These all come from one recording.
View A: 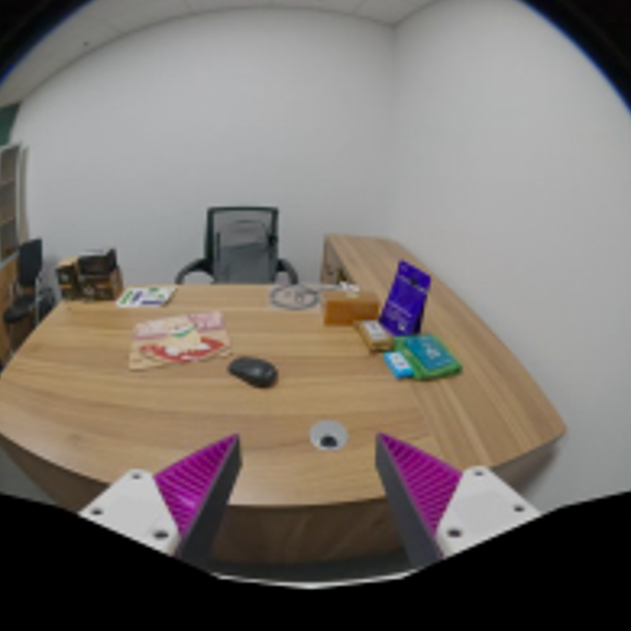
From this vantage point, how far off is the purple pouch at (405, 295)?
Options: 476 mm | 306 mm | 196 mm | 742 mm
742 mm

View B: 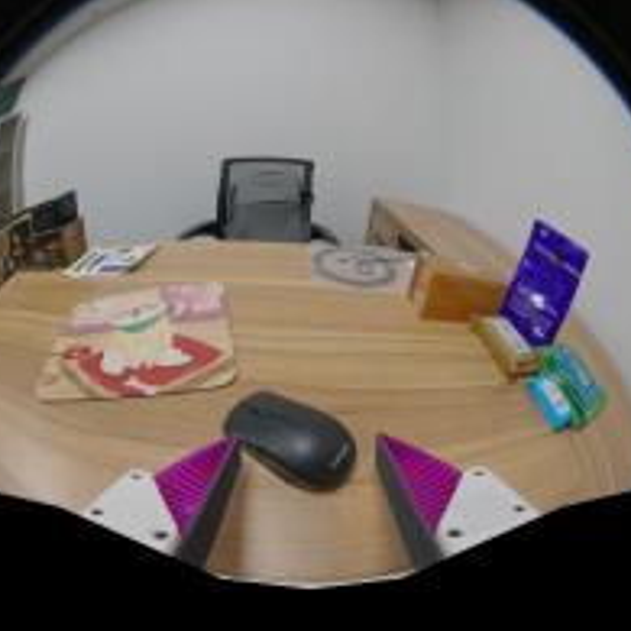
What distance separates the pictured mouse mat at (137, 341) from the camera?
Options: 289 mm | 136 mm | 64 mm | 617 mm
289 mm

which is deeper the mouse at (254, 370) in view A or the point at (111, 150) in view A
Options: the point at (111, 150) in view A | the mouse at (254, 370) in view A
the point at (111, 150) in view A

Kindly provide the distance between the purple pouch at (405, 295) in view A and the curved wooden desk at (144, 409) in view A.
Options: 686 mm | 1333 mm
686 mm

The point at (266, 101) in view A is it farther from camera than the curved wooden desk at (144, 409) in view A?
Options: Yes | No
Yes

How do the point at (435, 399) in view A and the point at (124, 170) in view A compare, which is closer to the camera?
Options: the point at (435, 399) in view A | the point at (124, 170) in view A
the point at (435, 399) in view A

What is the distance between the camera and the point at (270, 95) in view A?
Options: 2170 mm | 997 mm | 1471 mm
1471 mm

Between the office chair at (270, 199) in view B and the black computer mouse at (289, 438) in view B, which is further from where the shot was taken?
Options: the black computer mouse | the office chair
the office chair

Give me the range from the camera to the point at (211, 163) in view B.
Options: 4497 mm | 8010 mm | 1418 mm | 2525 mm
1418 mm

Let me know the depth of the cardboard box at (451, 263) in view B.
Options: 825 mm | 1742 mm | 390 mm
390 mm

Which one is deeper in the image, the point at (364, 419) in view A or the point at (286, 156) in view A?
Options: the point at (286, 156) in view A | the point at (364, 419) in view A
the point at (286, 156) in view A

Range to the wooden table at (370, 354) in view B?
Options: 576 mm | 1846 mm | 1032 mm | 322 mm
322 mm

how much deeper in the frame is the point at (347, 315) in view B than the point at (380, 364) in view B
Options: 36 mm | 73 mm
73 mm

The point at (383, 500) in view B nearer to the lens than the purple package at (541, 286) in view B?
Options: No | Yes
Yes

